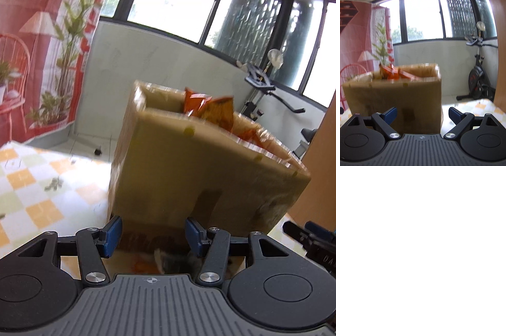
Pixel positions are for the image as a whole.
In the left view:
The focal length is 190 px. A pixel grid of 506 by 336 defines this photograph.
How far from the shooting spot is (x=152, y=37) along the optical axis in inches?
48.16

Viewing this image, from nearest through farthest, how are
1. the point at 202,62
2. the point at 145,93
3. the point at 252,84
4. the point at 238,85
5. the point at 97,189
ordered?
the point at 145,93 → the point at 97,189 → the point at 252,84 → the point at 202,62 → the point at 238,85

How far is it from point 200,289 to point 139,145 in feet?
0.460

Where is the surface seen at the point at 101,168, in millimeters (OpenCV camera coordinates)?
(-151, 0, 424)

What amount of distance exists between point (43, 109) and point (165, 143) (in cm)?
102.7

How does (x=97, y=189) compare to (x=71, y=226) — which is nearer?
(x=71, y=226)

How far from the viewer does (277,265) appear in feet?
0.199

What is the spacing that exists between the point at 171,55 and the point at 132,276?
5.151 feet

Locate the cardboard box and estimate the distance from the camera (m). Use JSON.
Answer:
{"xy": [181, 165], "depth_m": 0.192}

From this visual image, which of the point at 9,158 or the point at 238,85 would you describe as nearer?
the point at 9,158

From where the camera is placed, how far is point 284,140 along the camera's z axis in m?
1.263

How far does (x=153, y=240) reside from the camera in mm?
256

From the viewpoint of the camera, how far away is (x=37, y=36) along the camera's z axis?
57.8cm

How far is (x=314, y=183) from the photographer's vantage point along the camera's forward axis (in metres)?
0.523

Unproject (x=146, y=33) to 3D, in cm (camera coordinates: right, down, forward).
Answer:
(-14.3, -101.8, 120.0)

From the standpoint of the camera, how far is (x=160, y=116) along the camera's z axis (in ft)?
0.541

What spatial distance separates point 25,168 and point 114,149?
1.162 meters

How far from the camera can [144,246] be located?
10.34 inches
